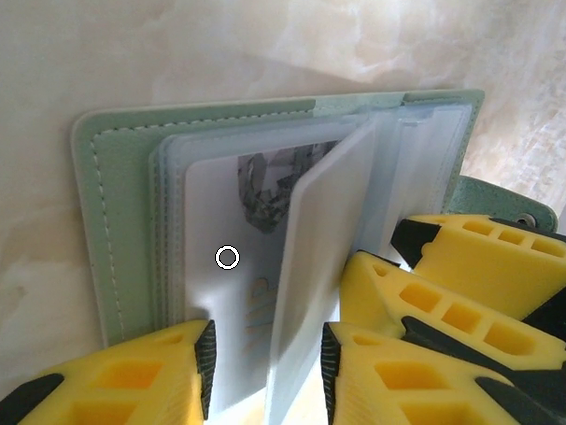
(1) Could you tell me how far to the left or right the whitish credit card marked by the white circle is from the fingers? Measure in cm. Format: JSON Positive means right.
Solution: {"right_cm": -1.0}
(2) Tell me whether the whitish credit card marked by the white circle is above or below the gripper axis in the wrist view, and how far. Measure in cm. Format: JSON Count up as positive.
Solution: {"up_cm": 2.1}
